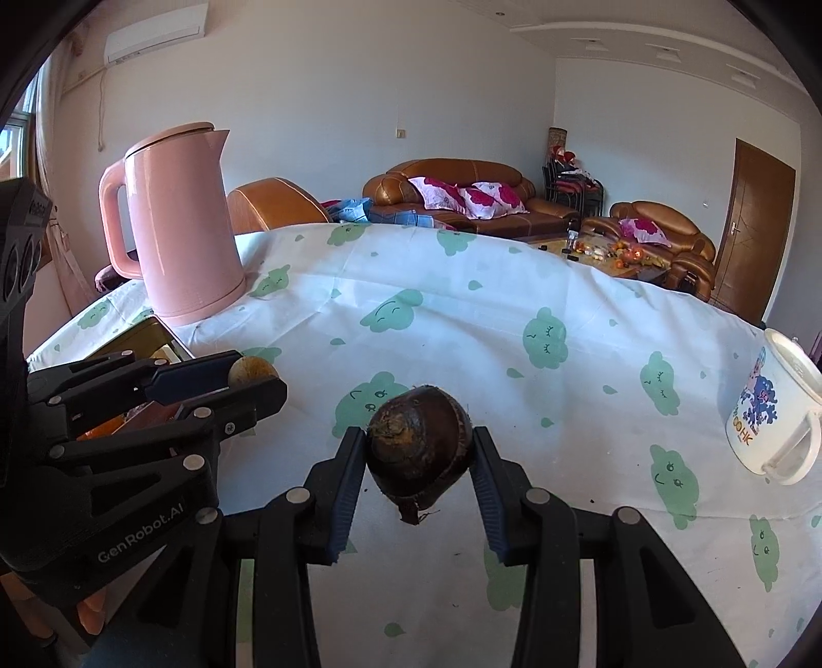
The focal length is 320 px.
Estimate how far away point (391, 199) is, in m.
2.188
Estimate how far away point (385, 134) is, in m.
2.247
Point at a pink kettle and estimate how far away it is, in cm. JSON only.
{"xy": [189, 267], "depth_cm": 27.5}
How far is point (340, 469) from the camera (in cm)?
9.0
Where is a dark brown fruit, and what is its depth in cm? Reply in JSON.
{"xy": [417, 453], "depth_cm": 10.1}
